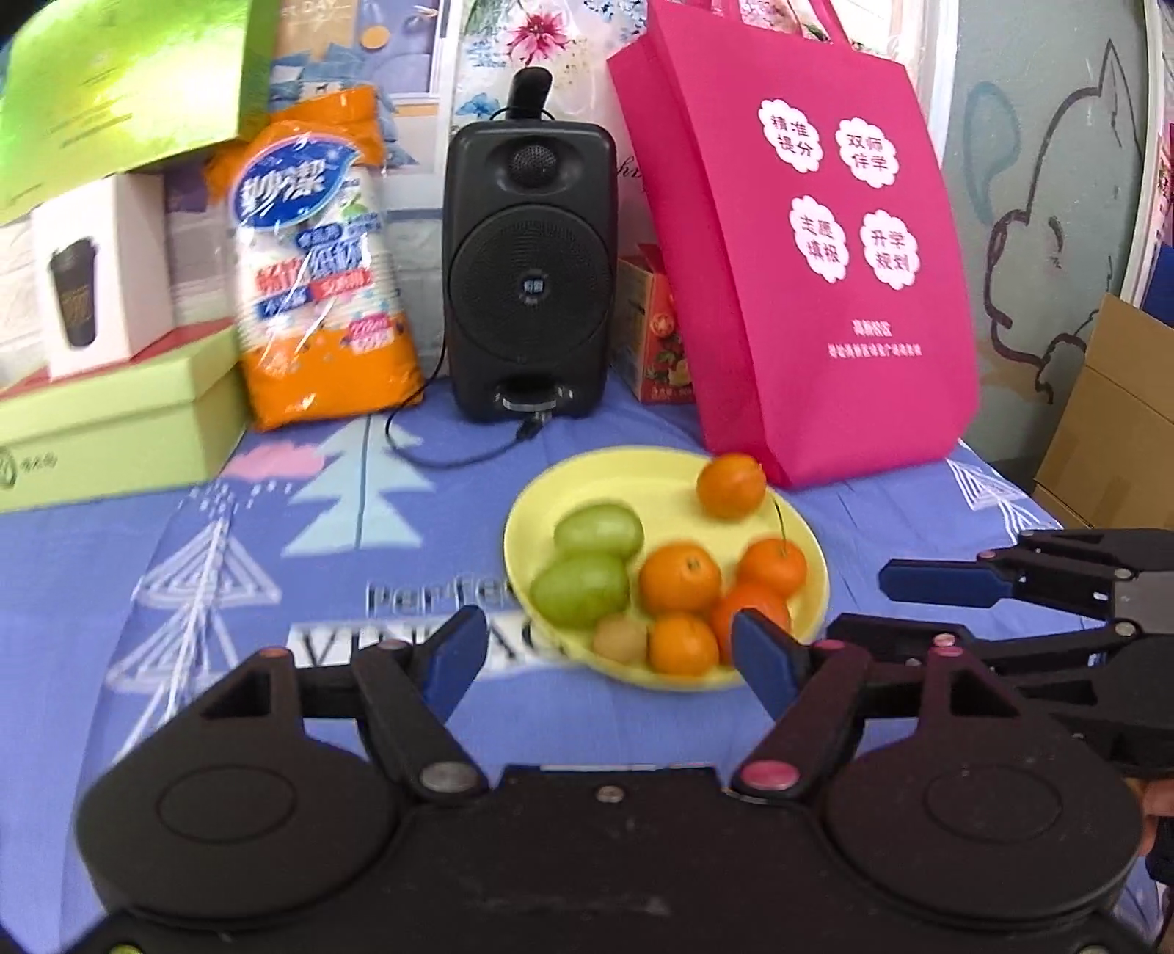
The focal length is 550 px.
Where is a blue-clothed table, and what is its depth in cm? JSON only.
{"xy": [221, 588], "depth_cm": 25.3}
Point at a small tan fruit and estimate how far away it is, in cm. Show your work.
Location: (621, 637)
Edges: (592, 639), (646, 639)
Size in pixels = 646 - 592 = 54 px
Real size ≈ 2.5 cm
Distance = focal length * real size / size in pixels = 550 * 2.5 / 54 = 25.5 cm
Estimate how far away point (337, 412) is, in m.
0.394
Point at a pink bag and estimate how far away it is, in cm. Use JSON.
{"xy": [808, 257], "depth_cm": 36.9}
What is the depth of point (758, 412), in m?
0.340
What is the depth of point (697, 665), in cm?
23.9
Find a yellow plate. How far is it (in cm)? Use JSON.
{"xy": [811, 592], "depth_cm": 28.9}
